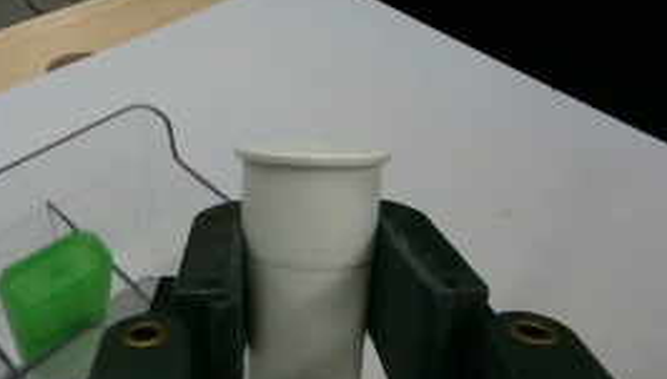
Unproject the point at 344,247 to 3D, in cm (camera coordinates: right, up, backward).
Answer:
(0.1, -0.8, -7.5)

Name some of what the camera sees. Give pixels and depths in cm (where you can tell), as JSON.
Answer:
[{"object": "clear divided organizer", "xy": [144, 164]}, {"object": "white capped tube", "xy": [312, 272], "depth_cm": 7.4}]

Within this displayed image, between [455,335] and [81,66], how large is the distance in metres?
0.357

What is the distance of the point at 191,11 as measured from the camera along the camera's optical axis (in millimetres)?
469

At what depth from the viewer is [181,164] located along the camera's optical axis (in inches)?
7.36

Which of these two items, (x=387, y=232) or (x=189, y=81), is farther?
(x=189, y=81)

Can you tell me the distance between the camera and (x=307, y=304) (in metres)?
0.075

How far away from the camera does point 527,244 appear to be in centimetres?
32.2

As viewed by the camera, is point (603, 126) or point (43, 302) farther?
point (603, 126)

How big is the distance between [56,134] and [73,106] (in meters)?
0.027

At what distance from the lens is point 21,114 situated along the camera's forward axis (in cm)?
31.0

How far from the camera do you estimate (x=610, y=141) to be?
0.409m

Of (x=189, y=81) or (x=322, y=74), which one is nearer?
(x=189, y=81)

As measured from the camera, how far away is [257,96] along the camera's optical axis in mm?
368

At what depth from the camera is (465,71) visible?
1.446 feet

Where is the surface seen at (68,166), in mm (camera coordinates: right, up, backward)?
(-88, 8, -171)

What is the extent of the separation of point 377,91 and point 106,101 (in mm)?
187

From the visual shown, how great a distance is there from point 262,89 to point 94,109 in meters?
0.113
